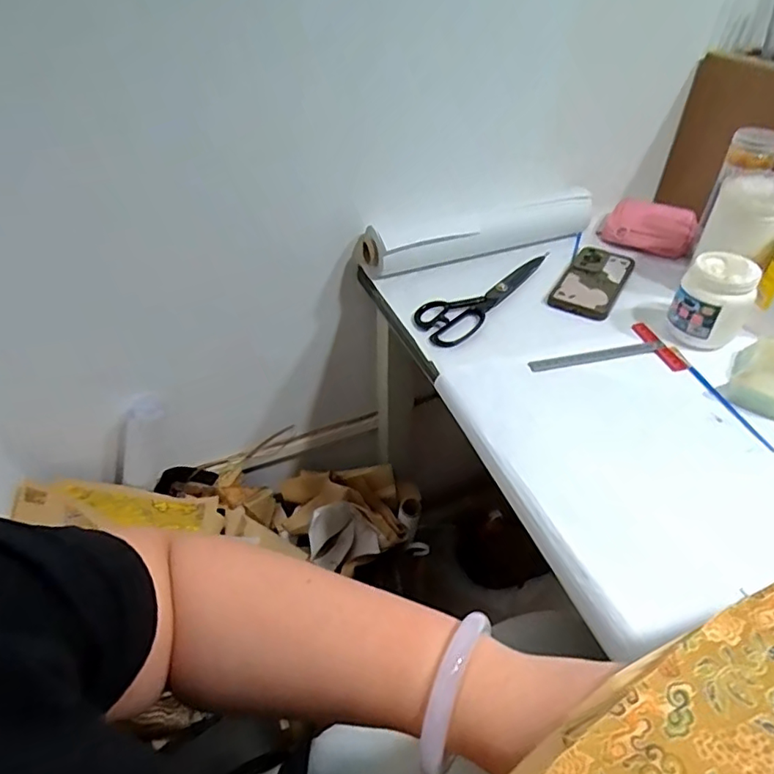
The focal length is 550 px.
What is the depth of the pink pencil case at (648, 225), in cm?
83.4
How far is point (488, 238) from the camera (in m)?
0.759
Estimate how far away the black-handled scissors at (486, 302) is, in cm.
73.1
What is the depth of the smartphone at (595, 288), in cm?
74.7
